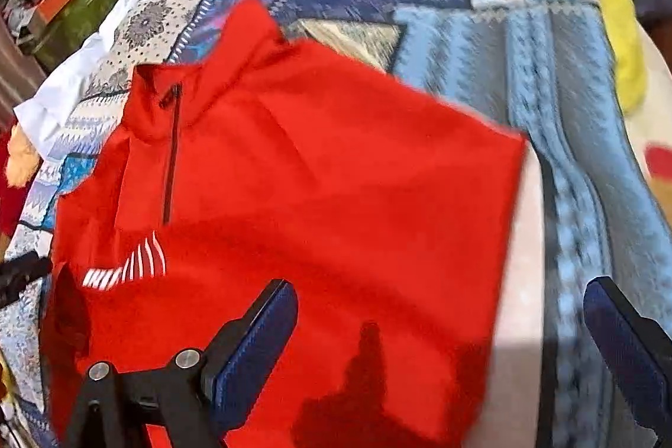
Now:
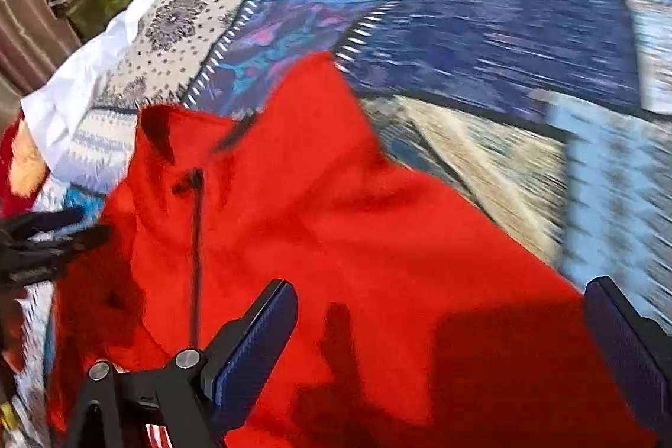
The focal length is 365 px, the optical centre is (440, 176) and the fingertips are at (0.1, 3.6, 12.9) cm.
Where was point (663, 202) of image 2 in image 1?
[476, 49]
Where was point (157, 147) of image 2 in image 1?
[147, 84]
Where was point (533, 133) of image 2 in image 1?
[379, 25]
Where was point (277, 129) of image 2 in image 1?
[226, 44]
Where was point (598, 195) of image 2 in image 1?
[421, 48]
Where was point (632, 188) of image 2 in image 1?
[449, 44]
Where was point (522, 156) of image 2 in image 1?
[370, 35]
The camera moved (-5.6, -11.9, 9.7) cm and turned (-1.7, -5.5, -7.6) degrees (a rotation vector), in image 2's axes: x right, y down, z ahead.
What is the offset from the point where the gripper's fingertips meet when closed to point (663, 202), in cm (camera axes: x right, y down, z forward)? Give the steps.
In image 1: (476, 49)
Lens distortion: too large to triangulate
Depth ≈ 17.9 cm
Right of the camera ≈ 12.7 cm
Down from the camera ≈ 1.5 cm
From the fingertips = (right, down, depth) - fingertips = (12.7, 1.5, 17.9) - (0.1, 3.6, 12.9) = (12.6, -2.1, 5.0) cm
Between the fingers? no
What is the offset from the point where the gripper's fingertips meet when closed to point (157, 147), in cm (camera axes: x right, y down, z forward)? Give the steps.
In image 1: (147, 84)
Lens distortion: too large to triangulate
Depth ≈ 20.0 cm
Right of the camera ≈ -20.0 cm
Down from the camera ≈ -2.1 cm
From the fingertips = (right, down, depth) - fingertips = (-20.0, -2.1, 20.0) - (0.1, 3.6, 12.9) = (-20.1, -5.7, 7.1) cm
Between the fingers? no
